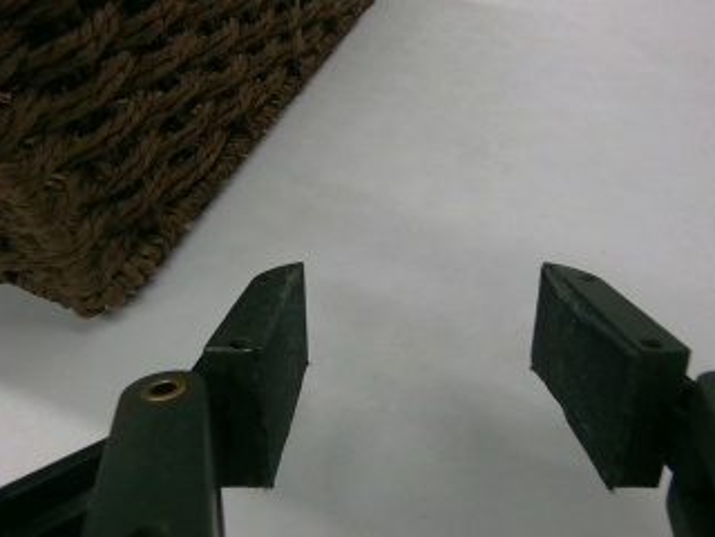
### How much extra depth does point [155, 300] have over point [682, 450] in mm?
82mm

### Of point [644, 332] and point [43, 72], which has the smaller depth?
Point [644, 332]

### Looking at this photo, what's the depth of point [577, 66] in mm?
233mm

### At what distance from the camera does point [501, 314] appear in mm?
141mm

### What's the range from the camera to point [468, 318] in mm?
140mm

